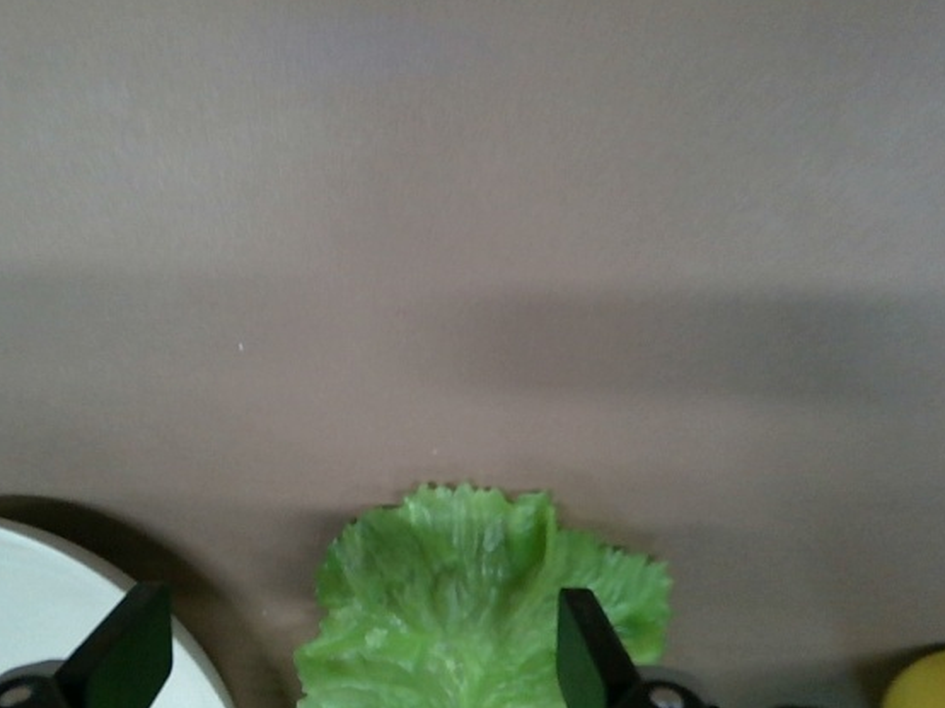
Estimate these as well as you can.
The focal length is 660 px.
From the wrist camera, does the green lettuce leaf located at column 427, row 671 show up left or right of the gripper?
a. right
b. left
a. right

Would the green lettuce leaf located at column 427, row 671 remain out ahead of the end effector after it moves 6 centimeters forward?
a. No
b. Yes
a. No

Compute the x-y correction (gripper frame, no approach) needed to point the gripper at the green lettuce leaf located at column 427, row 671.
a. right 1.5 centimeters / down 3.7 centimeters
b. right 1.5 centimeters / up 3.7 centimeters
a. right 1.5 centimeters / down 3.7 centimeters

